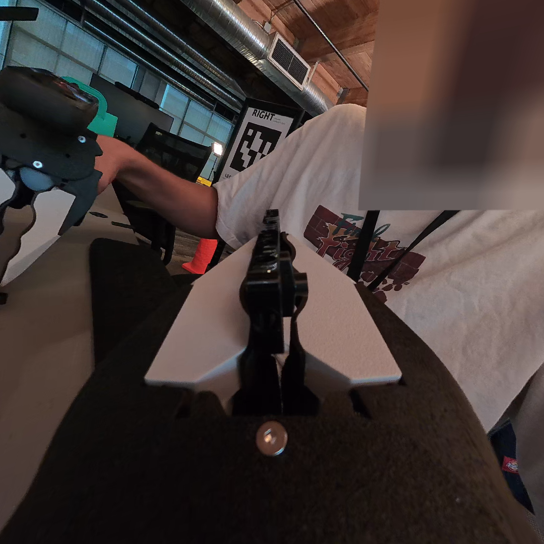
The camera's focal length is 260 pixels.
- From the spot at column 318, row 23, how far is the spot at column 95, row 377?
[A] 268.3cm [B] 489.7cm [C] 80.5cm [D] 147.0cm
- [B] 489.7cm
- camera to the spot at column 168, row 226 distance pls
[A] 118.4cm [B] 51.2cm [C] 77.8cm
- [A] 118.4cm
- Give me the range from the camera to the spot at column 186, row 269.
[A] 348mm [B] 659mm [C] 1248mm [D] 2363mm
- [D] 2363mm
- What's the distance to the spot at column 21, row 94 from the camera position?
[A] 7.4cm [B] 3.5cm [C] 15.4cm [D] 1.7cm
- [C] 15.4cm
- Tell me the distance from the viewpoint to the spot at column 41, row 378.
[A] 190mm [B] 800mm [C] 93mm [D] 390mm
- [A] 190mm
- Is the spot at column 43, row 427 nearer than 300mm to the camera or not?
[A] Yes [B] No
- [A] Yes
